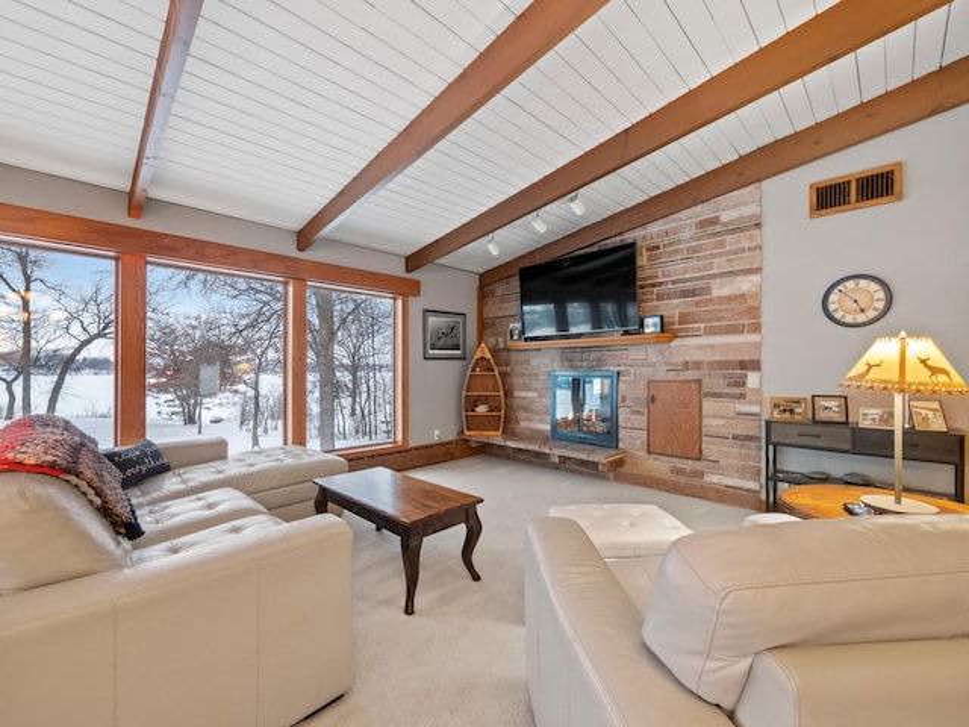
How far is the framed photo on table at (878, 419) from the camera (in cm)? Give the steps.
Edge pixels: (858, 416), (893, 419)
Real size ≈ 25.2 cm
Size in pixels = √((893 − 858)² + (419 − 416)²) = 35 px
Focal length ≈ 420 px
Distance = focal length × real size ÷ size in pixels = 420 × 25.2 ÷ 35 = 302.4 cm
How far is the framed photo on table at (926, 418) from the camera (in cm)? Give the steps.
Edge pixels: (909, 416), (945, 416)
Real size ≈ 23.4 cm
Size in pixels = 945 − 909 = 36 px
Distance = focal length × real size ÷ size in pixels = 420 × 23.4 ÷ 36 = 273.0 cm
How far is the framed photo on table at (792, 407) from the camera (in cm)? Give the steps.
Edge pixels: (769, 408), (810, 409)
Real size ≈ 32.3 cm
Size in pixels = √((810 − 769)² + (409 − 408)²) = 41 px
Distance = focal length × real size ÷ size in pixels = 420 × 32.3 ÷ 41 = 330.9 cm
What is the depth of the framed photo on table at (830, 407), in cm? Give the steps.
Edge pixels: (811, 409), (848, 409)
Real size ≈ 27.1 cm
Size in pixels = 848 − 811 = 37 px
Distance = focal length × real size ÷ size in pixels = 420 × 27.1 ÷ 37 = 307.6 cm
